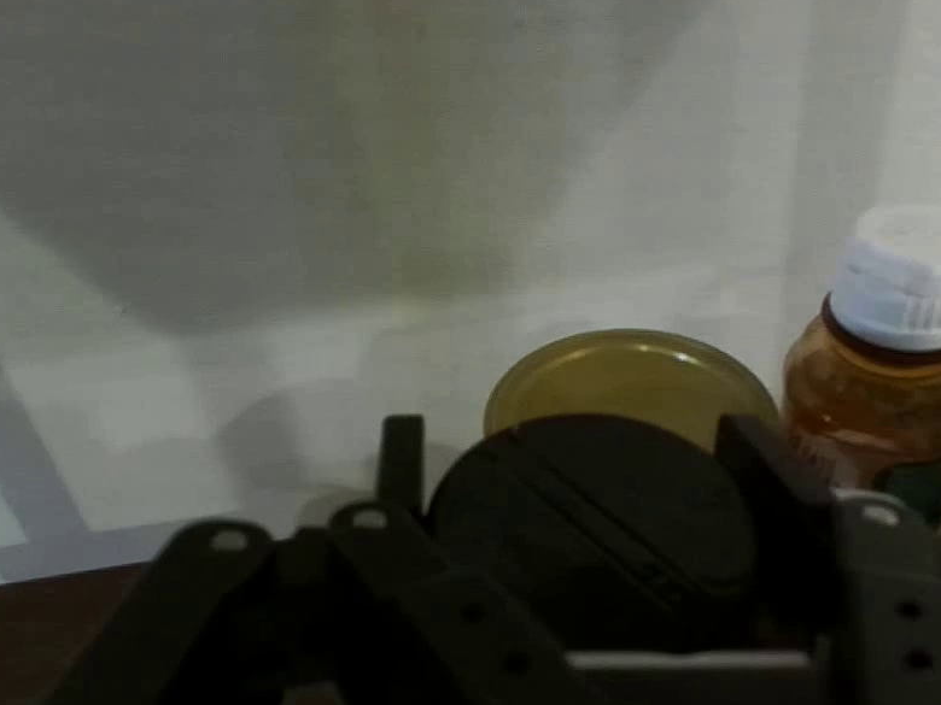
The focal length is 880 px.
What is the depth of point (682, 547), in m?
0.146
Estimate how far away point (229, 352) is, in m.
0.417
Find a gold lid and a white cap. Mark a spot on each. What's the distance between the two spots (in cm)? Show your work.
Gold lid: at (649, 376), depth: about 22.8 cm
White cap: at (918, 262), depth: about 17.8 cm
Gap across the image: about 4.7 cm
Depth gap = 22.8 - 17.8 = 5.0 cm
Distance = sqrt(gap across the image^2 + depth gap^2) = sqrt(4.7^2 + 5.0^2) = 6.9 cm
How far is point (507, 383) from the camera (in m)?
0.234
